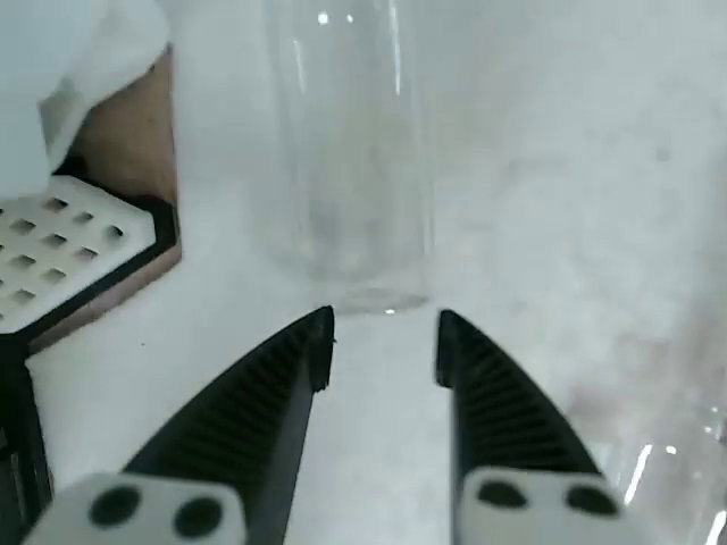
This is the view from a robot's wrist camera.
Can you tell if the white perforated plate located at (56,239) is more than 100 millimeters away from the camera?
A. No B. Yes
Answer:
B. Yes
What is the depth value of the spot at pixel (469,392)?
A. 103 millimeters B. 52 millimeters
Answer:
A. 103 millimeters
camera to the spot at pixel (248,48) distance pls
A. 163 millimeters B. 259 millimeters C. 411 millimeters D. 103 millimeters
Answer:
A. 163 millimeters
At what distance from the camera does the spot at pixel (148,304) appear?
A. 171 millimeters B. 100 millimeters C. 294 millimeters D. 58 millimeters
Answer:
A. 171 millimeters
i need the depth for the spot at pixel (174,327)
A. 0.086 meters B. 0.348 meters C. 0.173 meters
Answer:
C. 0.173 meters
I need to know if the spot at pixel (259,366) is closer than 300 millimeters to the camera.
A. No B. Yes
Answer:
B. Yes
